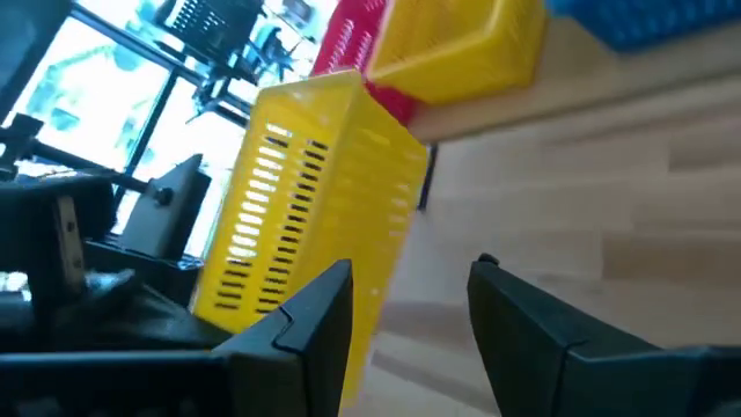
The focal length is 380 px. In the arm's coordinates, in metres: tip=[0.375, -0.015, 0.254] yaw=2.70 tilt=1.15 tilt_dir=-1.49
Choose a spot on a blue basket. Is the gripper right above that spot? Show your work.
Blue basket: at (631, 23)
Spot straight below the gripper: (676, 372)
Error right in the picture ≈ 0.072 m, ignoring height (the point only appears left of the landing spot because of the viewpoint)
Error up in the picture ≈ 0.137 m
Picture right, in the arm's axes = (cos(yaw), sin(yaw)) = (cos(2.70), sin(2.70)) = (-0.904, 0.427)
Picture up, in the arm's axes = (-sin(yaw), cos(yaw)) = (-0.427, -0.904)
Move = error right * picture right + error up * picture up = 0.072 * (-0.904, 0.427) + 0.137 * (-0.427, -0.904) = (-0.124, -0.093) m
Target = tip + move = (0.375, -0.015) + (-0.124, -0.093) = (0.251, -0.108) m
Distance to move = sqrt((-0.124)^2 + (-0.093)^2) = 0.155 m
Lined up (within 0.02 m)? 0.155 >= 0.02, so no
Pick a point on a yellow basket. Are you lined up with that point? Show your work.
Yellow basket: at (456, 52)
Spot straight below the gripper: (676, 372)
Error right in the picture ≈ -0.003 m
Error up in the picture ≈ 0.153 m
Picture right, in the arm's axes = (cos(yaw), sin(yaw)) = (cos(2.70), sin(2.70)) = (-0.904, 0.427)
Picture up, in the arm's axes = (-sin(yaw), cos(yaw)) = (-0.427, -0.904)
Move = error right * picture right + error up * picture up = -0.003 * (-0.904, 0.427) + 0.153 * (-0.427, -0.904) = (-0.063, -0.140) m
Target = tip + move = (0.375, -0.015) + (-0.063, -0.140) = (0.312, -0.155) m
Distance to move = sqrt((-0.063)^2 + (-0.140)^2) = 0.154 m
Lined up (within 0.02 m)? 0.154 >= 0.02, so no
